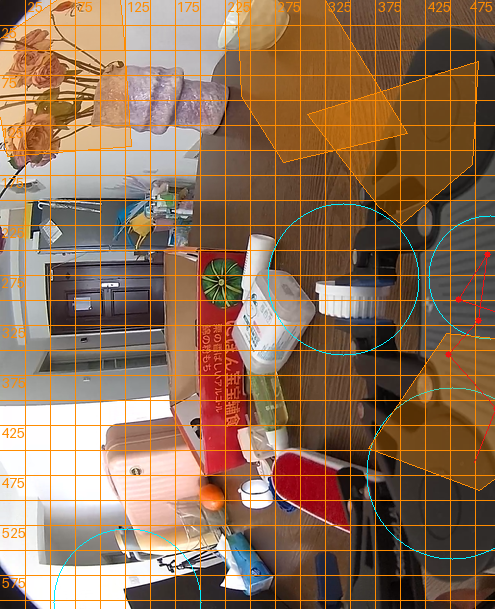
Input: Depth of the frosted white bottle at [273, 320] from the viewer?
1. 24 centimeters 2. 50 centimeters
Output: 1
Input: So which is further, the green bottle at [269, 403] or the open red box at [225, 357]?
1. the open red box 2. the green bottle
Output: 1
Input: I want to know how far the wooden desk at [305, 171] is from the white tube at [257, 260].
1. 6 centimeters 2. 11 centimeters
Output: 2
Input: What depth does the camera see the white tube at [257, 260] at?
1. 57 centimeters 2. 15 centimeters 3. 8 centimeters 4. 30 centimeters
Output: 4
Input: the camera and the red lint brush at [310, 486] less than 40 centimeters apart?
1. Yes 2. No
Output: 1
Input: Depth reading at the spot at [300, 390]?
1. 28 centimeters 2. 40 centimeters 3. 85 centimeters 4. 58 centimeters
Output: 1
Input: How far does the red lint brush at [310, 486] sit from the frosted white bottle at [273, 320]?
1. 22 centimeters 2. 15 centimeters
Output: 2
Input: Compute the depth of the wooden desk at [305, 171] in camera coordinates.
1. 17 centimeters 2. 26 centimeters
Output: 2
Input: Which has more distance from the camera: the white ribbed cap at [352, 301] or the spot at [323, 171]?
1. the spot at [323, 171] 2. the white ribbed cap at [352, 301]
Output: 1
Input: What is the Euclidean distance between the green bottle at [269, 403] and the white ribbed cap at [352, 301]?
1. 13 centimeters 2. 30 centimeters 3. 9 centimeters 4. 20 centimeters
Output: 4
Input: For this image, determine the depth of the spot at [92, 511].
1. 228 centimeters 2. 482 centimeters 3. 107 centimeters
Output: 1
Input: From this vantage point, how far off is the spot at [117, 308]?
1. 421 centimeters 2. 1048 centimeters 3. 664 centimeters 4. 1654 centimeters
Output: 1
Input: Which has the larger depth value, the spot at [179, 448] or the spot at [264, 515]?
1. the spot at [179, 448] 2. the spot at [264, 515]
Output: 1
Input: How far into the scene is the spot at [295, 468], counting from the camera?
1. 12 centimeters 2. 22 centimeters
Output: 2
